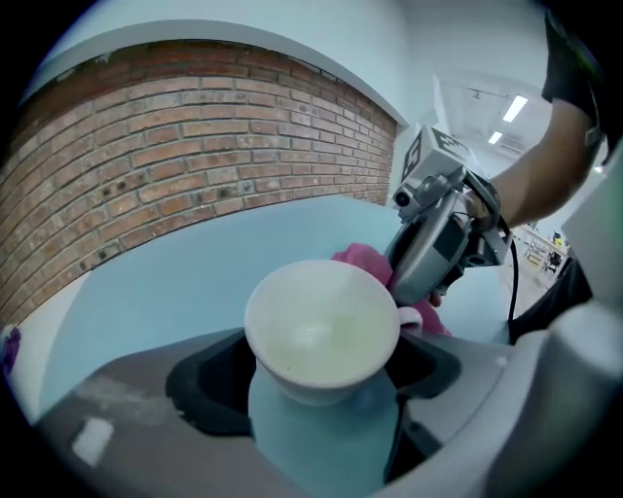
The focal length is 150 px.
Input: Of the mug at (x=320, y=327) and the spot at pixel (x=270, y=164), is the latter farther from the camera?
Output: Yep.
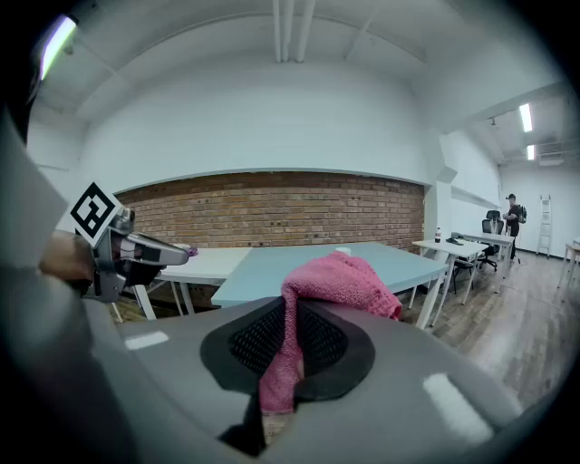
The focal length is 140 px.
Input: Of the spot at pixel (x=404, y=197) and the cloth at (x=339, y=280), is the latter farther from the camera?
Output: Nope.
